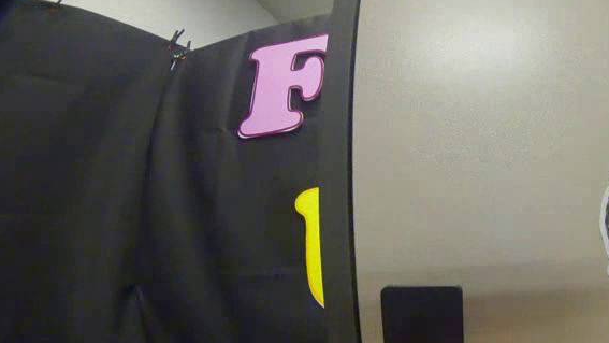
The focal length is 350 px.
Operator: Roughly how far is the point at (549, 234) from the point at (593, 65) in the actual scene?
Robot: Approximately 10.3 cm.
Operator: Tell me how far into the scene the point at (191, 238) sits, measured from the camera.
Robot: Maybe 81.1 cm.
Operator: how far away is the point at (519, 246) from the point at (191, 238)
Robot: 79.9 cm or so.
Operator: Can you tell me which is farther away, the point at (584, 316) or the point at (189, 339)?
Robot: It would be the point at (189, 339).
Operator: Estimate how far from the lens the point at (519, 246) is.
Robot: Roughly 11.8 cm.
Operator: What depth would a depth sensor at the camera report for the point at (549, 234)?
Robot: About 11.4 cm.
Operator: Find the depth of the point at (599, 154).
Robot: 11.0 cm or so.
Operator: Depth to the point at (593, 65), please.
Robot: It's about 12.0 cm away.
